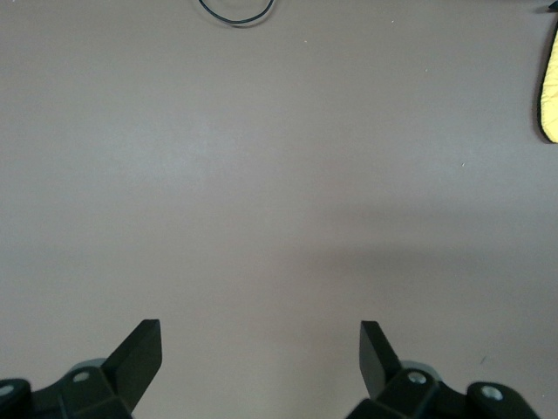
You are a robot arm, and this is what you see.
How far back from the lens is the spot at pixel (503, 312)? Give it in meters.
I'd say 0.635 meters.

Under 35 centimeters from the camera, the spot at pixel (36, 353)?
No.

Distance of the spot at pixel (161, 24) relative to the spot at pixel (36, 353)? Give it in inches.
26.0 inches

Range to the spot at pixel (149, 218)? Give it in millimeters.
Its depth is about 621 millimeters.

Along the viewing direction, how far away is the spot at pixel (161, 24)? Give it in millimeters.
About 587 millimeters from the camera.

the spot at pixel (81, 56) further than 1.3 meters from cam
No.

